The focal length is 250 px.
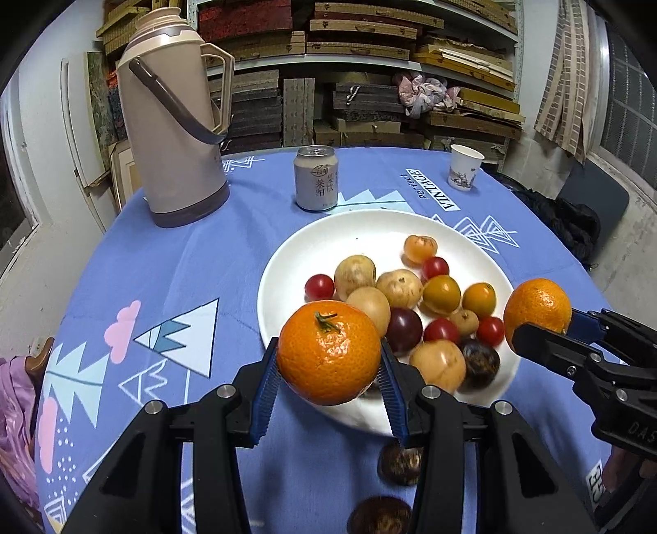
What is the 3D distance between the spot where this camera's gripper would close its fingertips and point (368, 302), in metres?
0.061

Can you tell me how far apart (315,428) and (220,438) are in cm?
13.6

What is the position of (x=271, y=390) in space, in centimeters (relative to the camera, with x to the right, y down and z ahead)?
(-2.3, 4.4, 9.2)

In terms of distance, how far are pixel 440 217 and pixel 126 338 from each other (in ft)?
1.534

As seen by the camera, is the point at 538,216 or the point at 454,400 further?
the point at 538,216

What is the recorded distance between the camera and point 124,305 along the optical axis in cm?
24.2

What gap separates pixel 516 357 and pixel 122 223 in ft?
2.085

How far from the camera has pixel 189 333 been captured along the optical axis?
0.223 meters

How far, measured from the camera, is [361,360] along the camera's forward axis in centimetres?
8.9

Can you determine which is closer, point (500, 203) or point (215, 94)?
point (500, 203)

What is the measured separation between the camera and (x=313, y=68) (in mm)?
953

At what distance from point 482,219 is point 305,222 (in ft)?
0.981

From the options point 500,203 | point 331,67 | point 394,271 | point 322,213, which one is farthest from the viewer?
point 331,67

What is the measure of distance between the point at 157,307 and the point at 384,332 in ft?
0.814

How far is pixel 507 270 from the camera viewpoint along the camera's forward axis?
0.288 metres

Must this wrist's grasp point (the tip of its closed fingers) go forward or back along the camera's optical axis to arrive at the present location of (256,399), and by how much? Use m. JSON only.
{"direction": "back", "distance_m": 0.057}

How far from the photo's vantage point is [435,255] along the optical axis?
262mm

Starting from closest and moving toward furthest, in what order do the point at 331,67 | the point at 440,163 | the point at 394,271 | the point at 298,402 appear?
the point at 298,402
the point at 394,271
the point at 440,163
the point at 331,67

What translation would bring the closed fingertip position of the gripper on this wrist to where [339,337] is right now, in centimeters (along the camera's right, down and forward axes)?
(0.4, -1.4, -4.0)

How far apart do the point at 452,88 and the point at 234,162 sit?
1.305m

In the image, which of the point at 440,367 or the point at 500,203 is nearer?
the point at 440,367

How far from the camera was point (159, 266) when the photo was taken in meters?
0.291

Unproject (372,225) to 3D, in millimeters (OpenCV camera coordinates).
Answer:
(53, -67, 307)

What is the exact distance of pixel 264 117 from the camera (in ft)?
3.554

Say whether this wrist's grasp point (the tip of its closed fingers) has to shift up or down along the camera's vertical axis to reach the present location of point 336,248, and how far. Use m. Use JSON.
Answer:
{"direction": "up", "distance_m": 0.071}

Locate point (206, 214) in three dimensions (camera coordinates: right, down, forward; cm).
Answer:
(-20.5, -10.9, 37.4)

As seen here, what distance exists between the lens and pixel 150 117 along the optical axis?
0.749ft
